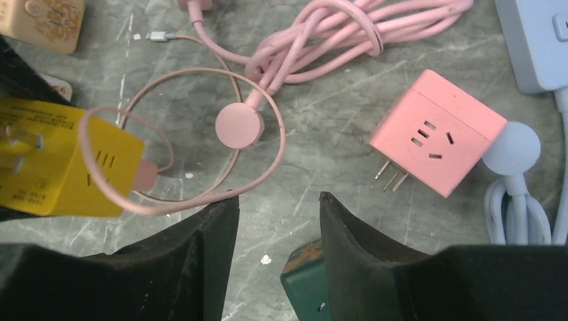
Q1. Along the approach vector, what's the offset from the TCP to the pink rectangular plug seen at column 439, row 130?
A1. 4.6 centimetres from the fingertips.

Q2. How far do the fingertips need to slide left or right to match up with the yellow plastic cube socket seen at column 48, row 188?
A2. Approximately 12.1 centimetres left.

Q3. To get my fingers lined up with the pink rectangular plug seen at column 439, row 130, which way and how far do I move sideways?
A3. About 9.7 centimetres right.

